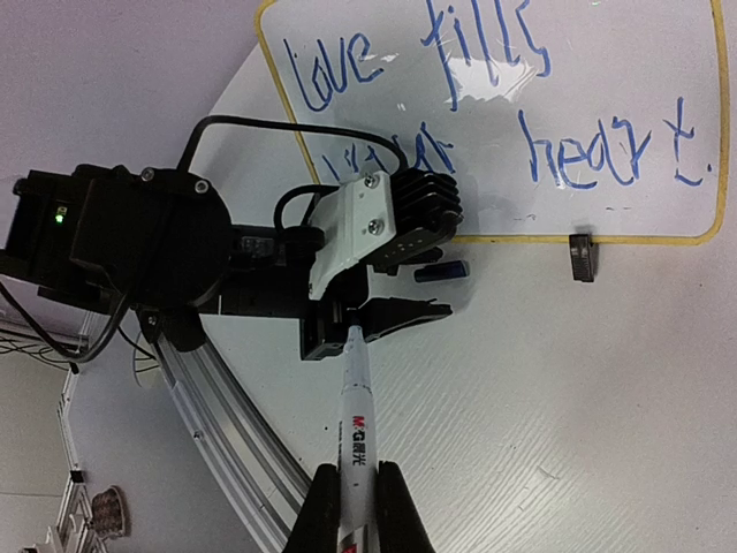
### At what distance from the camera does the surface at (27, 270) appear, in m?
0.168 metres.

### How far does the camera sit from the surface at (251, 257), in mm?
216 millimetres.

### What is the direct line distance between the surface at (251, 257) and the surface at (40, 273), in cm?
12.7 centimetres.

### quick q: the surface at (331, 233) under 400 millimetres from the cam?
Yes.

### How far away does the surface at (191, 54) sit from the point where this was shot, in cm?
59.0 centimetres.

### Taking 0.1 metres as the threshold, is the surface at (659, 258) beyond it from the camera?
Yes.

